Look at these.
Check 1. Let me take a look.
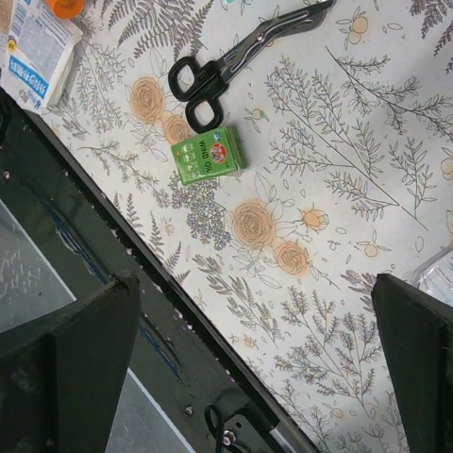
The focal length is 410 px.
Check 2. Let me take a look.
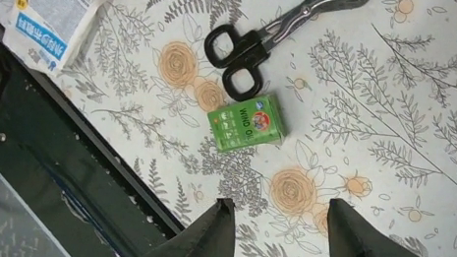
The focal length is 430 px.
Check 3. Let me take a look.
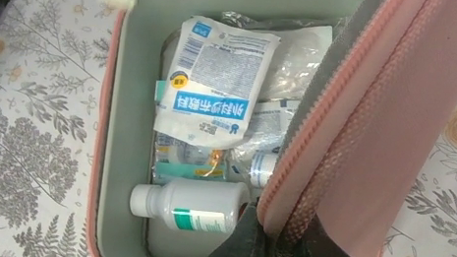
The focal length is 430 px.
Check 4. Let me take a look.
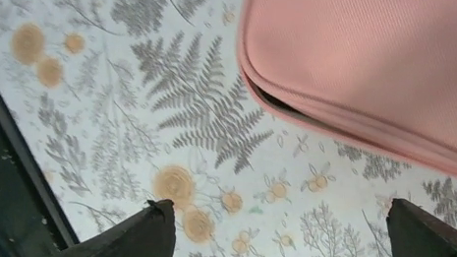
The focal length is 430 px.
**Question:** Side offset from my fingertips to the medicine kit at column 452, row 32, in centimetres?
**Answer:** right 9.4 cm

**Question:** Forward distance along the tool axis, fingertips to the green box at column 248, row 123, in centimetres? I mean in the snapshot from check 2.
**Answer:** 15.1 cm

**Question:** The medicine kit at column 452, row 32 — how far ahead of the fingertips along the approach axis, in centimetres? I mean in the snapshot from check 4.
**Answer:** 11.9 cm

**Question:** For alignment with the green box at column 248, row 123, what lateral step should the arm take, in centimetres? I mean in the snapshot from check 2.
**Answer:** left 2.7 cm

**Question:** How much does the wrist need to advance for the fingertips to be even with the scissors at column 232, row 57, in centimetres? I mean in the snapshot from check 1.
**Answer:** 21.5 cm

